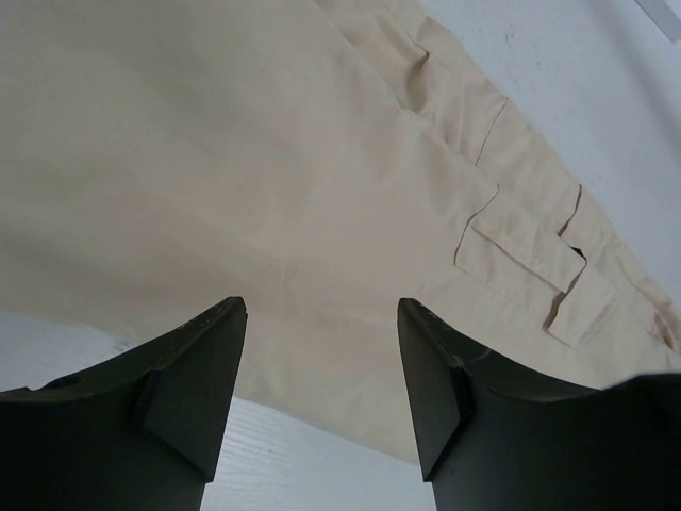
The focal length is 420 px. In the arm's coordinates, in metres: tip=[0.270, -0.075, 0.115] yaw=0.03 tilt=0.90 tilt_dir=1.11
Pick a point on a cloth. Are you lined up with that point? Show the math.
Cloth: at (315, 160)
Spot straight below the gripper: (237, 269)
Gap right in the picture ~ 0.052 m
Gap up in the picture ~ 0.064 m
Picture right, in the arm's axes = (cos(yaw), sin(yaw)) = (cos(0.03), sin(0.03)) = (1.000, 0.030)
Picture up, in the arm's axes = (-sin(yaw), cos(yaw)) = (-0.030, 1.000)
Move = gap right * picture right + gap up * picture up = 0.052 * (1.000, 0.030) + 0.064 * (-0.030, 1.000) = (0.050, 0.066) m
New position = tip + move = (0.270, -0.075) + (0.050, 0.066) = (0.320, -0.009) m
Distance to move = sqrt(0.050**2 + 0.066**2) = 0.083 m
Lined up (within 0.02 m)? 0.083 >= 0.02, so no
